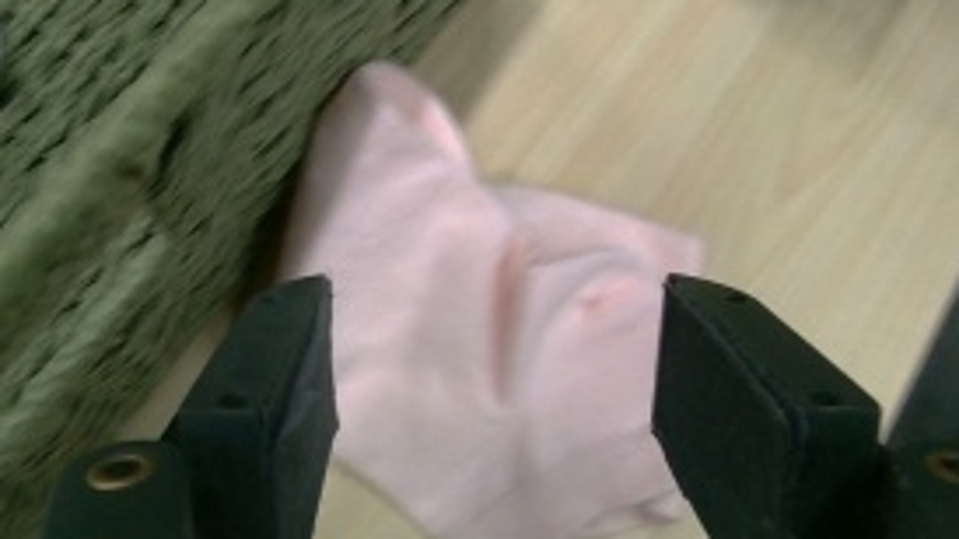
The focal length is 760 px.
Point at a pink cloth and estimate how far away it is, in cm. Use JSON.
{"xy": [498, 278], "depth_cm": 19.8}
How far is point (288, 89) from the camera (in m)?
0.14
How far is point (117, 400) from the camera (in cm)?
17.0
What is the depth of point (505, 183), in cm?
23.3
